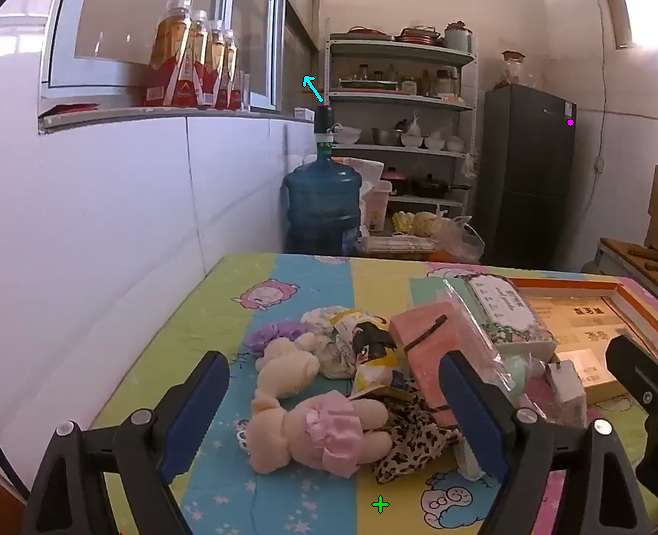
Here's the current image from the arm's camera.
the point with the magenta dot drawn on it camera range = 1304 mm
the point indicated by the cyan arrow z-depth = 1899 mm
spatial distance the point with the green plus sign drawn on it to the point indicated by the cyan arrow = 2351 mm
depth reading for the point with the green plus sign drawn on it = 159 mm
